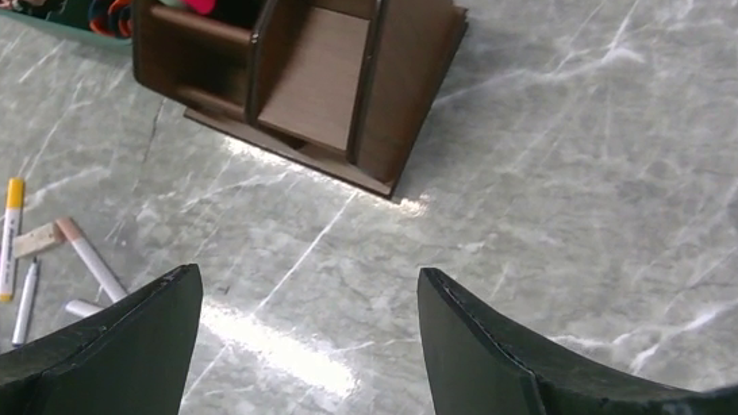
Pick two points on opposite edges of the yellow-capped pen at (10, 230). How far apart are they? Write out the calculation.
Physical span ≈ 12.4 cm
Edge pixels: (3, 301), (17, 177)
Span in pixels = √((17 - 3)² + (301 - 177)²) = 125 px
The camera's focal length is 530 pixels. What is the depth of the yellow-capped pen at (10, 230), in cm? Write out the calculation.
Depth = focal length × physical span / span in pixels = 530 × 12.4 / 125 = 52.6 cm
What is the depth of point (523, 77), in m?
0.371
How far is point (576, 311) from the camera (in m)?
0.343
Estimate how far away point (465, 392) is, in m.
0.098
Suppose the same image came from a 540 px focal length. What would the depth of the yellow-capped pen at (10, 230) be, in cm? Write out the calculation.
Depth = focal length × physical span / span in pixels = 540 × 12.4 / 125 = 53.6 cm
